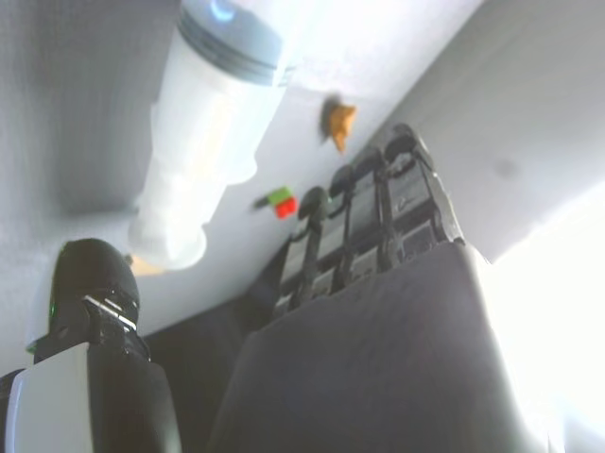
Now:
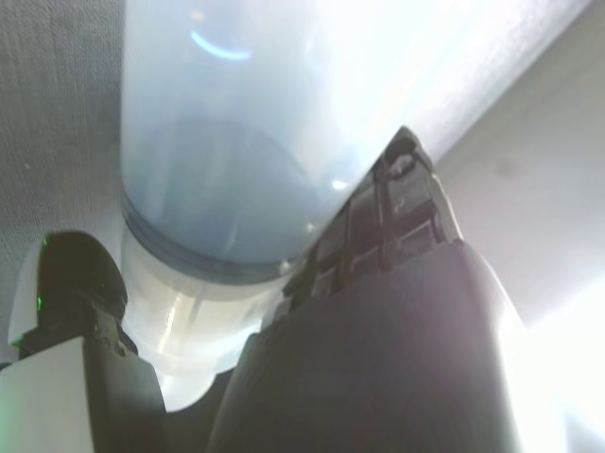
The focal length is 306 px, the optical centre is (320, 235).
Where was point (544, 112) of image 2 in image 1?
[480, 79]
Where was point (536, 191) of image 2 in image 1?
[475, 149]
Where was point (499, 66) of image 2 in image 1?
[432, 22]
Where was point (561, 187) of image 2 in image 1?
[494, 145]
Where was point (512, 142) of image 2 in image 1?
[456, 107]
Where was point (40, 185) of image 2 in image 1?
[91, 20]
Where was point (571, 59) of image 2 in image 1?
[499, 33]
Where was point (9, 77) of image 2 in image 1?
out of view
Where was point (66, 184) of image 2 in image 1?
[107, 26]
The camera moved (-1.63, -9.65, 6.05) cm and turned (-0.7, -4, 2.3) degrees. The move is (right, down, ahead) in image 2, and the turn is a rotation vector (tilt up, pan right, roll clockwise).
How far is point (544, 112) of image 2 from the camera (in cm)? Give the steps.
In image 1: (480, 79)
Lens distortion: small
Corrected for the turn = (480, 79) rotated by (0.7, 4, -2.3) degrees = (503, 61)
Parallax in y = 61 - 112 = -51 px
Pixels from centre = 61 - 235 = -174 px
Depth = (focal length * move down - pixels from centre * move ahead) / parallax = (306 * (-9.65) - (-174) * 6.05) / (-51) = (-2952.9 - (-1052.7)) / (-51) = -1900.2 / (-51) = 37.3 cm
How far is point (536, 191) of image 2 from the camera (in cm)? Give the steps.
In image 1: (475, 149)
Lens distortion: small
Corrected for the turn = (475, 149) rotated by (0.7, 4, -2.3) degrees = (500, 135)
Parallax in y = 135 - 191 = -56 px
Pixels from centre = 135 - 235 = -100 px
Depth = (focal length * move down - pixels from centre * move ahead) / parallax = (306 * (-9.65) - (-100) * 6.05) / (-56) = (-2952.9 - (-605)) / (-56) = -2347.9 / (-56) = 41.9 cm
